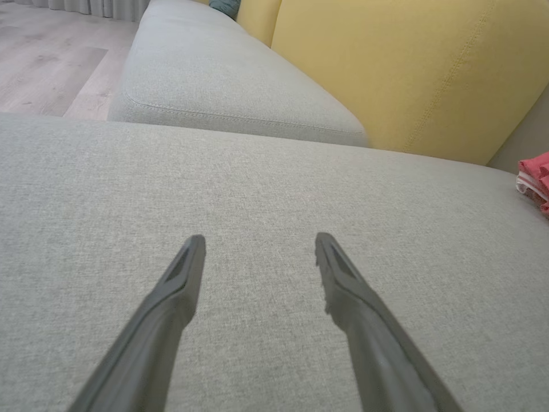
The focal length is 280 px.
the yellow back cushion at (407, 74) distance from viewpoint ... 63.7cm
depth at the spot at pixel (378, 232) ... 24.7cm
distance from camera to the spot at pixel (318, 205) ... 25.8cm
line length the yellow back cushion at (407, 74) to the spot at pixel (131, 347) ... 73.8cm
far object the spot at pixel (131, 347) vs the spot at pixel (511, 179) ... the spot at pixel (511, 179)
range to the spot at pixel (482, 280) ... 23.5cm
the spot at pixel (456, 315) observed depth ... 19.8cm
